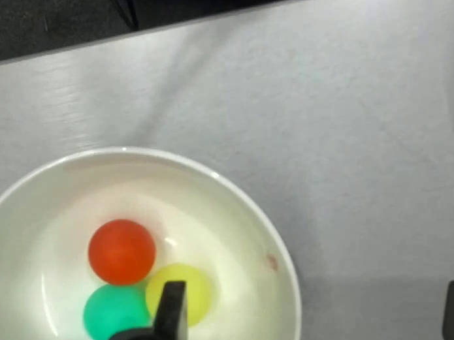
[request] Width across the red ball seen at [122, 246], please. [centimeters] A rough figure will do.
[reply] 4 cm
